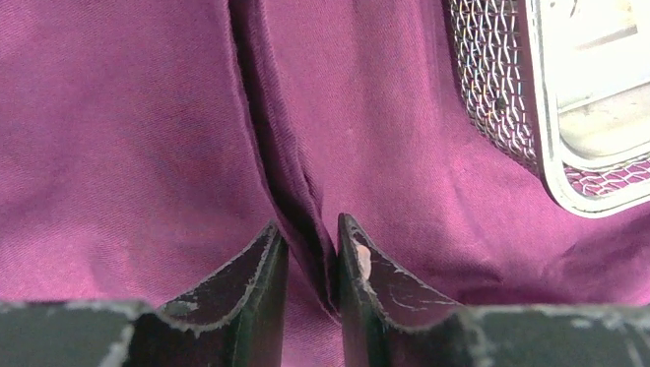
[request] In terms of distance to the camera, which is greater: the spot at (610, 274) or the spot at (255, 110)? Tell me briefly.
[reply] The spot at (610, 274).
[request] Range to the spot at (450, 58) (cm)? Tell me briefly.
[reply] Maybe 17.1 centimeters.
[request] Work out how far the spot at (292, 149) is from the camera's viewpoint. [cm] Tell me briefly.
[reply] Maybe 16.1 centimeters.
